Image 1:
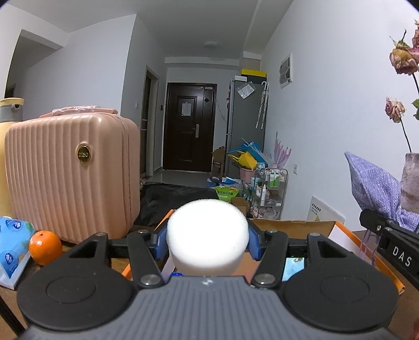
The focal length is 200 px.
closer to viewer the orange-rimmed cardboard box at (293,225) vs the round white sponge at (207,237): the round white sponge
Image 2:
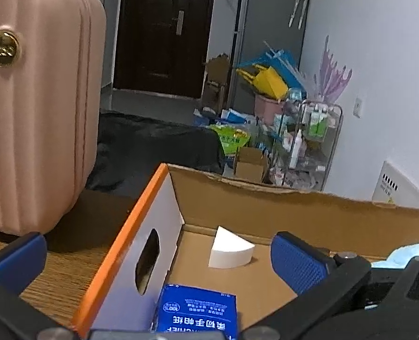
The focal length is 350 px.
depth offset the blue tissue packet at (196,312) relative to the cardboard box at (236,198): -0.126 m
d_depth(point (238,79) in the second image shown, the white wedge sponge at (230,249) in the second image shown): 2.406 m
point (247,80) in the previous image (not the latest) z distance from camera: 2.618 m
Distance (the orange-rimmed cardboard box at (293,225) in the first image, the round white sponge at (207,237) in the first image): 0.273 m
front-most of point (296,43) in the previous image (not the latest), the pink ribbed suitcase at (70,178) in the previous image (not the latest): the pink ribbed suitcase at (70,178) in the previous image (not the latest)
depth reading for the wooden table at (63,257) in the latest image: 0.285 m
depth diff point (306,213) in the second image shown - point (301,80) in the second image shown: -1.760 m
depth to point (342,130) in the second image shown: 1.806 m
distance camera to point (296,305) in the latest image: 0.076 m
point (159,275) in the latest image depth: 0.270 m
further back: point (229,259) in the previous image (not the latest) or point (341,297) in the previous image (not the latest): point (229,259) in the previous image (not the latest)
